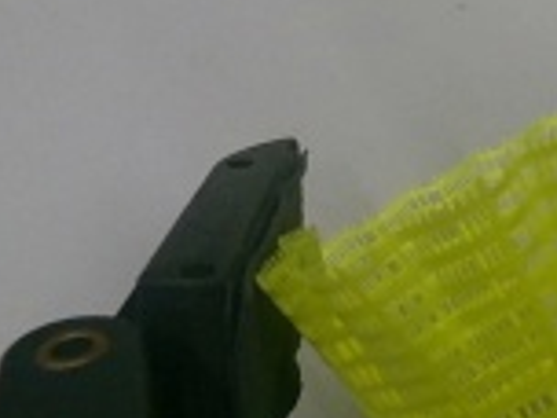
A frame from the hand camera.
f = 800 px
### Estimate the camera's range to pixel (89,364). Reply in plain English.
About 6.7 centimetres.

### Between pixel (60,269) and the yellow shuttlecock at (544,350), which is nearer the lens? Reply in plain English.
The yellow shuttlecock at (544,350) sits closer.

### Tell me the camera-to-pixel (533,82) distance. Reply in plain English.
Roughly 14.1 centimetres from the viewpoint.

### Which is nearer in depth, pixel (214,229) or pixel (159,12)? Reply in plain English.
Pixel (214,229).

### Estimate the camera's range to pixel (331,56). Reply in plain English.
Roughly 14.7 centimetres from the viewpoint.

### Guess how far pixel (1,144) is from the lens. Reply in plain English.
Approximately 14.5 centimetres.

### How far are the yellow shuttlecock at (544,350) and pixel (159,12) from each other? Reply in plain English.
Close to 10.7 centimetres.

